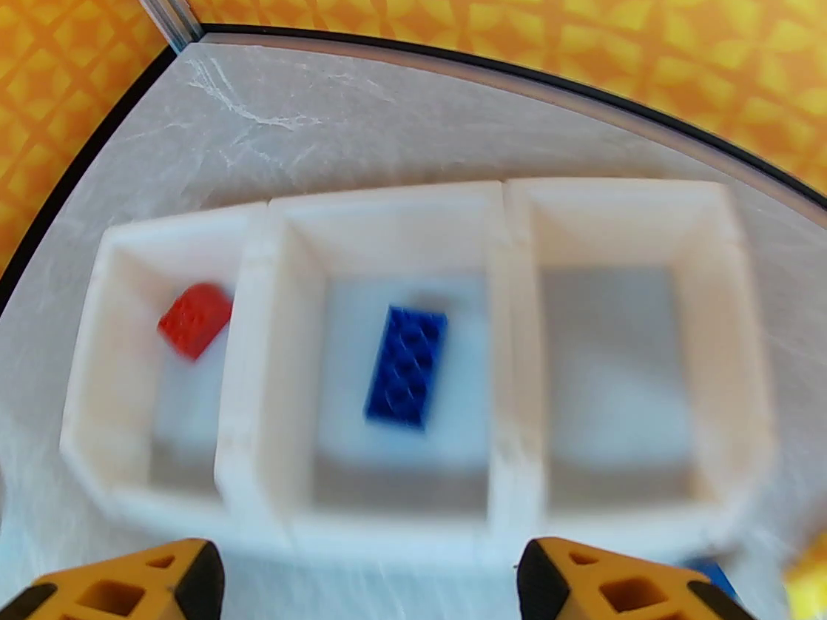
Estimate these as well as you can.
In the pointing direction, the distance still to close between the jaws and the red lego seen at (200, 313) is 216 mm.
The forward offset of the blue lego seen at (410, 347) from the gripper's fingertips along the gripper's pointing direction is 169 mm.
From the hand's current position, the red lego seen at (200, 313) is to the left.
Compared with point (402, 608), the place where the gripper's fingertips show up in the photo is higher.
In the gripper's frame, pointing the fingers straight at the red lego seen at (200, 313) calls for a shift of 104 mm to the left and 63 mm down.
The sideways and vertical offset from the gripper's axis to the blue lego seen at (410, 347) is 26 mm to the right and 58 mm down.
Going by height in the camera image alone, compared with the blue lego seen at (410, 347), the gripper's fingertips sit lower.
